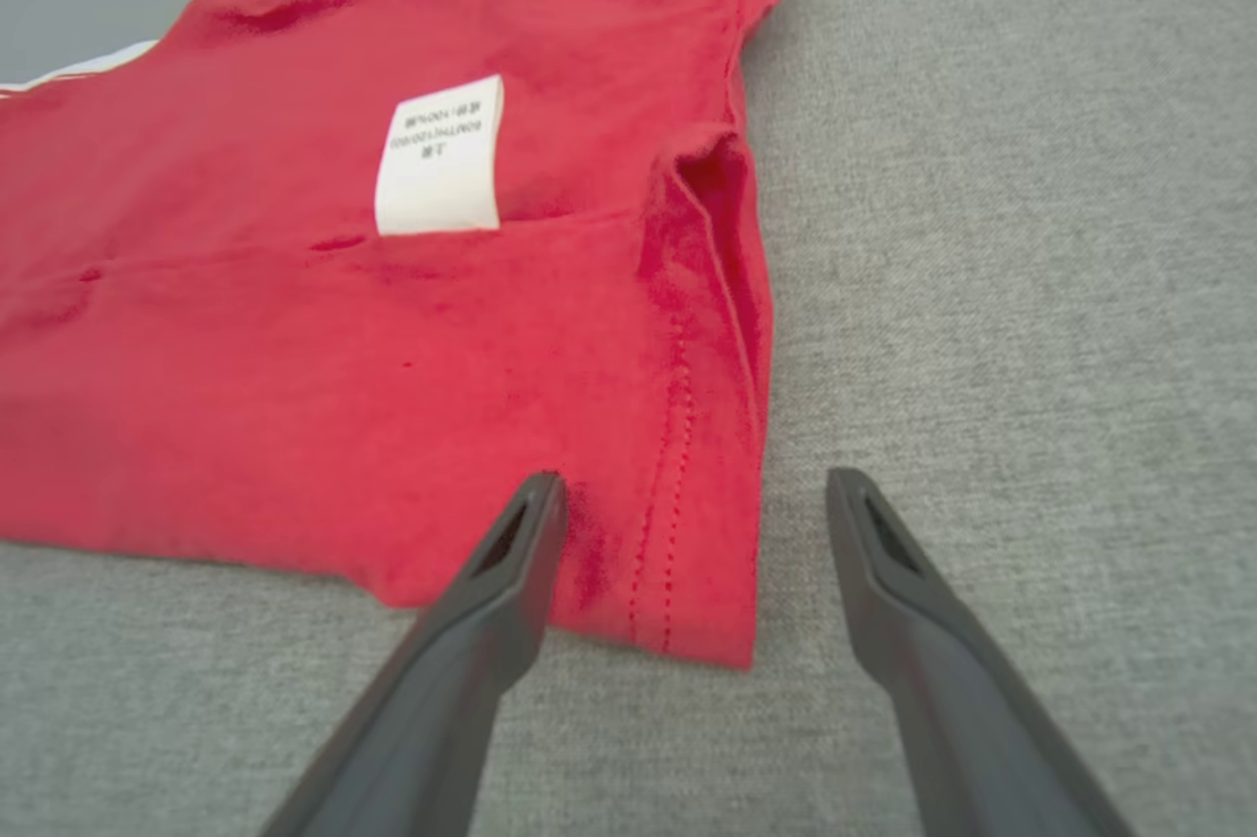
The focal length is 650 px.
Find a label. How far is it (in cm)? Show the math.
Pixel: (441, 155)
Edge pixels: (436, 231), (441, 91)
Apparent span = √((441 - 436)² + (231 - 91)²) = 140 px
Physical span ≈ 3.1 cm
Depth = focal length · physical span / apparent span = 650 · 3.1 / 140 = 14.4 cm
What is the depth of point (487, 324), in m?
0.137
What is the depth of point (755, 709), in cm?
9.6
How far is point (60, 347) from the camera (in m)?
0.160
